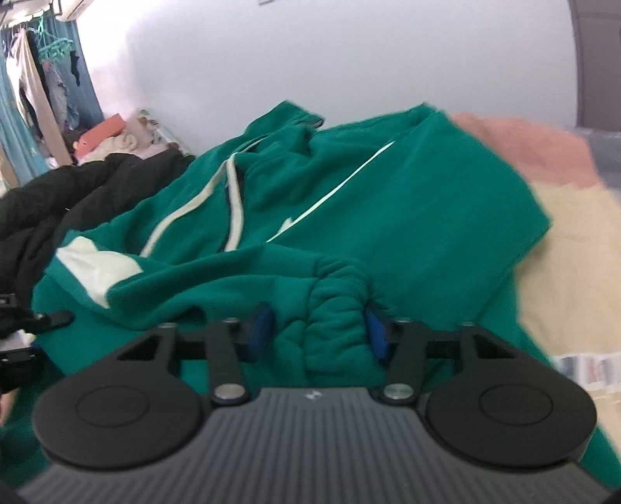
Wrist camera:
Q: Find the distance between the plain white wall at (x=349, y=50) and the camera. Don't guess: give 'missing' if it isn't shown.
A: approximately 45.8 inches
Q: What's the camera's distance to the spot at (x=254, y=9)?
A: approximately 42.3 inches
